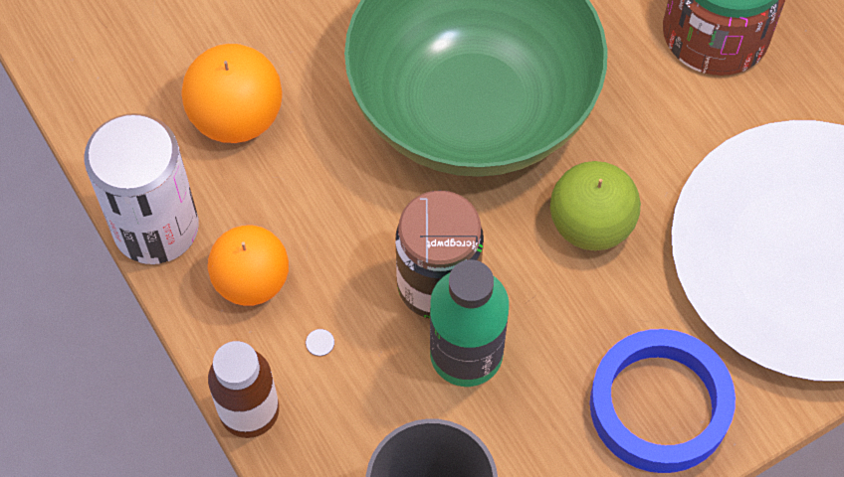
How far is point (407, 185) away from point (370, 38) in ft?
0.394

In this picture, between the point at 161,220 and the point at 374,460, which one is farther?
the point at 161,220

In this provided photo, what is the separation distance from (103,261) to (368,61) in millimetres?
1082

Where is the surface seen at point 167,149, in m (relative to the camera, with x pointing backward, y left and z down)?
(-1.125, 0.178, -0.062)

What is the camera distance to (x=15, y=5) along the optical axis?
1.322 meters

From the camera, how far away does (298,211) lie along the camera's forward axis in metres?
1.240

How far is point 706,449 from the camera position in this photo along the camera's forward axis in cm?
113.2

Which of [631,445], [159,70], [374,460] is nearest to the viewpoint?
[374,460]

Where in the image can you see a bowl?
(476, 78)

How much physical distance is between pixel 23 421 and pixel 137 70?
980mm

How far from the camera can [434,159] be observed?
117.9 cm

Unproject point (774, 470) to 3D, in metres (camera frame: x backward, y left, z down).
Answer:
(-2.117, -0.464, 0.306)

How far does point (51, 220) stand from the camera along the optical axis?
7.468 ft

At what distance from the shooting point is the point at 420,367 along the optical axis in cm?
118.5

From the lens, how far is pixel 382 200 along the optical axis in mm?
1244

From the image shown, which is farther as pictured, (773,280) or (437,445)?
(773,280)

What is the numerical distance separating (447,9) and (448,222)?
243 millimetres

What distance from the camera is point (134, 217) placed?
1143 mm
